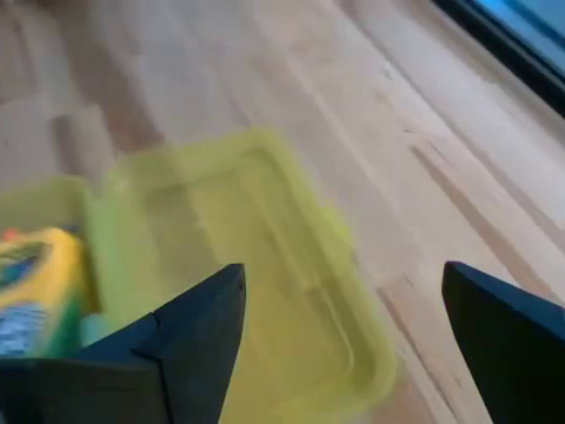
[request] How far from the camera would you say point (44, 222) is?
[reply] 0.303 m
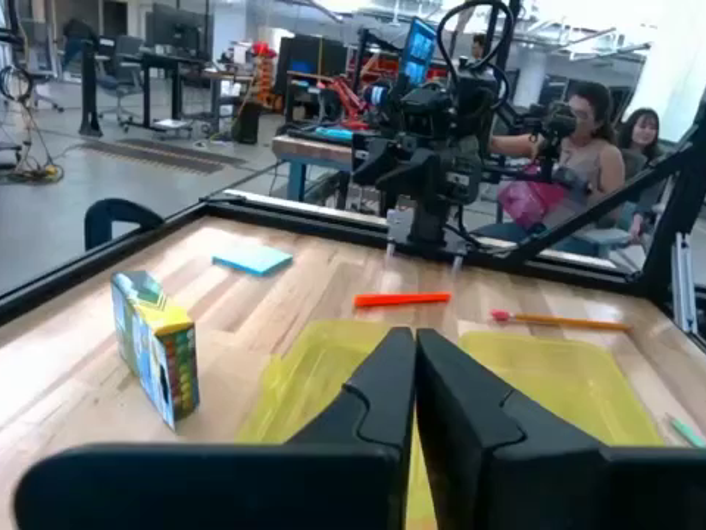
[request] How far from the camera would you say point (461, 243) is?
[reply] 0.744 m
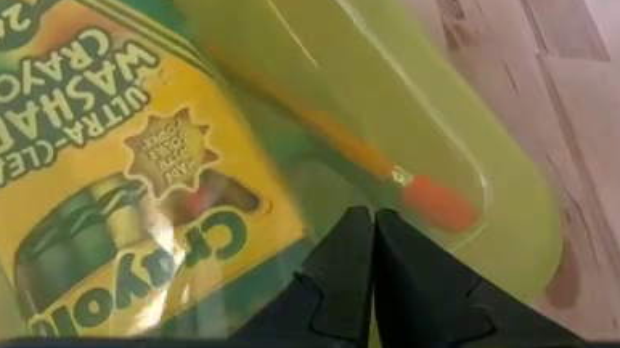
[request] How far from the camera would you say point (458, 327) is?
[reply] 0.061 m
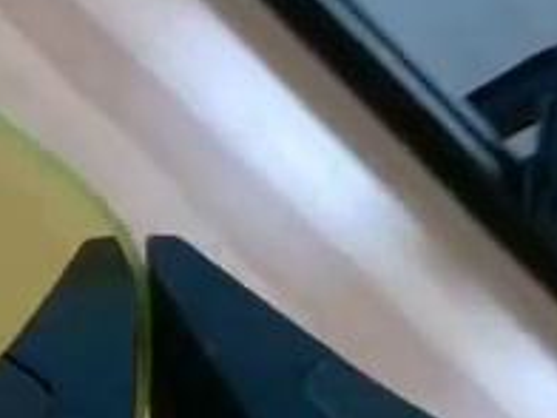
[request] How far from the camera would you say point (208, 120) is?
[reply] 0.314 m
